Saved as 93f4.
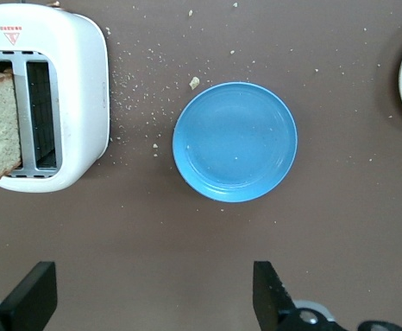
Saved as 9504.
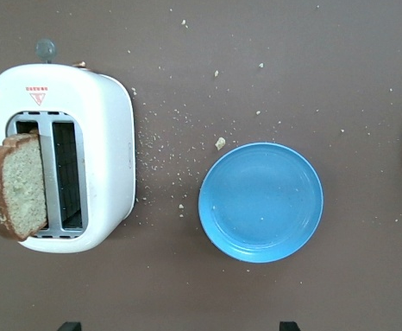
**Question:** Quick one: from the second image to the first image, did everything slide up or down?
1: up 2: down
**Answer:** 1

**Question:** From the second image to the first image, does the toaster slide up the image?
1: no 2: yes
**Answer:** 2

